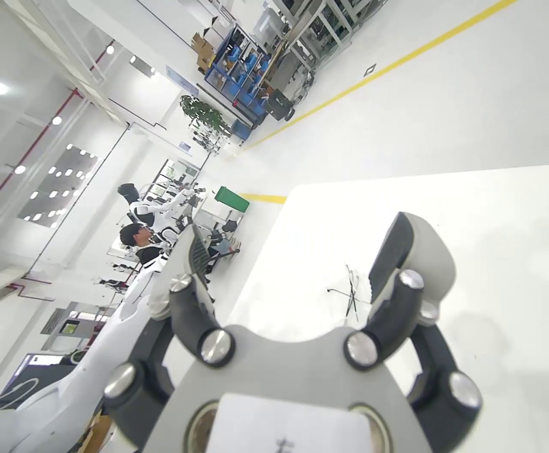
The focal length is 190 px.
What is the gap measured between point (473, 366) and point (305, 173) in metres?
2.051

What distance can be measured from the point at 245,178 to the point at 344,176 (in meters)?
2.539

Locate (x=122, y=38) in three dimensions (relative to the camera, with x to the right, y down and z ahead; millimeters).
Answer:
(-3388, -3473, 3823)

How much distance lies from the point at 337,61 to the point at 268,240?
3.511m

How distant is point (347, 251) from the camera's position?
0.423 meters

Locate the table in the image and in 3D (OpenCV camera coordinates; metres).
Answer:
(472, 206), at (0.275, -0.008, 0.290)

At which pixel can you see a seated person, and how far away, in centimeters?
[139, 242], 203.0 centimeters

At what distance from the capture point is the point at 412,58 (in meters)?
1.729

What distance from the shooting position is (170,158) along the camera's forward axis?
20.166 ft

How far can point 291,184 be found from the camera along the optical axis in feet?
7.471

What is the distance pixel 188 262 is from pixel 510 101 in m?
1.567

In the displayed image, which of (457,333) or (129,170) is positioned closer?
(457,333)

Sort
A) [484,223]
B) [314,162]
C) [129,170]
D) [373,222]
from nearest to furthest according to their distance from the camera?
1. [484,223]
2. [373,222]
3. [314,162]
4. [129,170]

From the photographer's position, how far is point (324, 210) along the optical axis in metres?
0.553

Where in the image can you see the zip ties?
(353, 292)

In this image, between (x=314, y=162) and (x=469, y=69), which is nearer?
(x=469, y=69)

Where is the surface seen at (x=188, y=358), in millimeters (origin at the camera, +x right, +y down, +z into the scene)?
(-1151, 1644, 2143)

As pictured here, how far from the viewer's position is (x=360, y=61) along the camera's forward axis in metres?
2.414

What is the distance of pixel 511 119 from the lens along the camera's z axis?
0.925 m

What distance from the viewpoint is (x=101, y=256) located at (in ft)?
16.952
